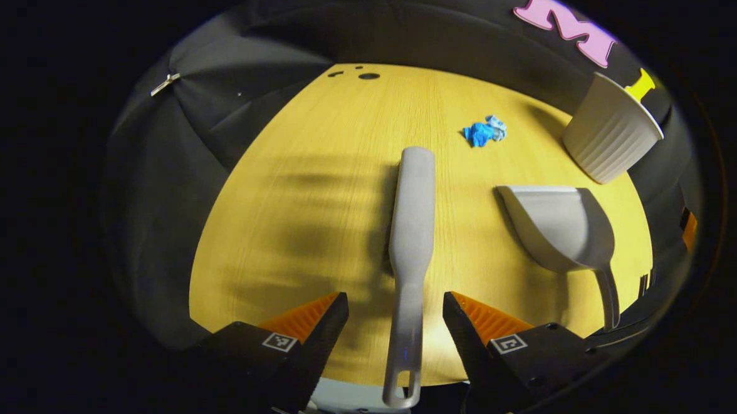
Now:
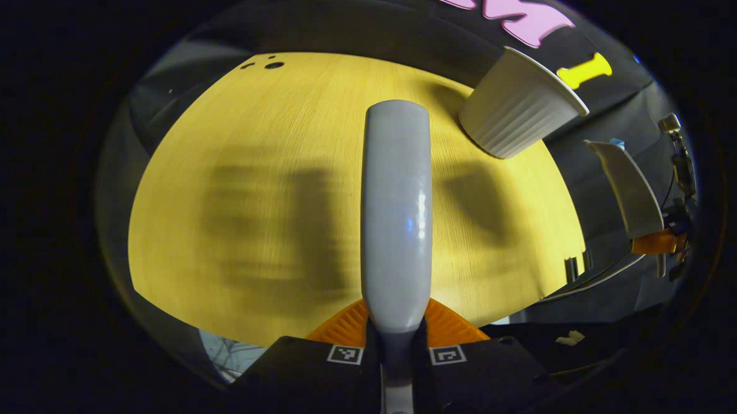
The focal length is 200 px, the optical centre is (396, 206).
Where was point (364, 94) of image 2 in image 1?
[480, 115]
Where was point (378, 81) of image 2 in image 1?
[487, 103]
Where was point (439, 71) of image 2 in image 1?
[534, 93]
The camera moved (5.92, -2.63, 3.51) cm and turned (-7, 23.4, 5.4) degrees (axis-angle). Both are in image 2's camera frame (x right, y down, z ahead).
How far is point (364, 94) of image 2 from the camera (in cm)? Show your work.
In image 1: (480, 115)
Lens distortion: too large to triangulate
Depth by eye ≈ 29.2 cm
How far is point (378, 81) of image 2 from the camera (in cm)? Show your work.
In image 1: (487, 103)
Lens distortion: too large to triangulate
Depth by eye ≈ 32.8 cm
